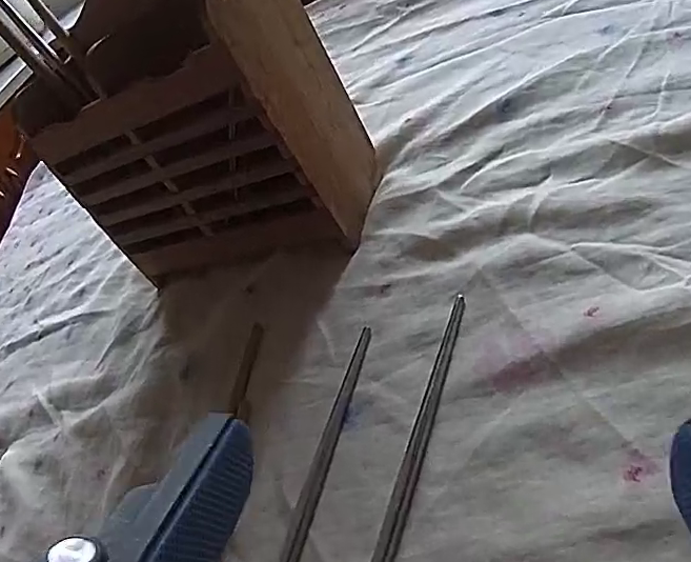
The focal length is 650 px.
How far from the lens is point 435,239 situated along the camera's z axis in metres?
0.28

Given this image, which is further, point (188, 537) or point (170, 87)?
point (170, 87)

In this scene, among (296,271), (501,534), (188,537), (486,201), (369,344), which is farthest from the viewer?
(296,271)

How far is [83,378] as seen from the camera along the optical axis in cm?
34.8

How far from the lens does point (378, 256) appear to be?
0.957ft

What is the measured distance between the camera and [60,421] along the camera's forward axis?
1.075ft

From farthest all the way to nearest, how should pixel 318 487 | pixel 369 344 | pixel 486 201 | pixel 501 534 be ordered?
pixel 486 201, pixel 369 344, pixel 318 487, pixel 501 534

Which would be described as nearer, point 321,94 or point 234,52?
point 234,52

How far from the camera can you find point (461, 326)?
24.0 cm

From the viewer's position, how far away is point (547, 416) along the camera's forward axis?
0.642ft

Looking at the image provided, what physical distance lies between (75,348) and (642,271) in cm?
32.0

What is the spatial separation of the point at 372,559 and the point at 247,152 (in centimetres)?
17.4

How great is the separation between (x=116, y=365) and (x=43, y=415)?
60mm

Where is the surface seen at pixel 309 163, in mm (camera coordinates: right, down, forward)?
(-16, -51, 283)

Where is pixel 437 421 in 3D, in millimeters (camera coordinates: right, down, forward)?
(30, 48, 217)

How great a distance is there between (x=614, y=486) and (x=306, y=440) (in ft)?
0.38

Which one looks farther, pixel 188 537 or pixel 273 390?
pixel 273 390

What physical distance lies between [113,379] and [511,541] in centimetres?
23.5

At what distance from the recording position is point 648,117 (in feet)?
0.86

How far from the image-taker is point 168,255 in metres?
0.35

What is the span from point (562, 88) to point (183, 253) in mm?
220

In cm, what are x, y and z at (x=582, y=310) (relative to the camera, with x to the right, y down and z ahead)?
(8.2, 1.1, 21.5)

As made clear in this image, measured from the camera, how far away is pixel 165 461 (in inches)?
10.57
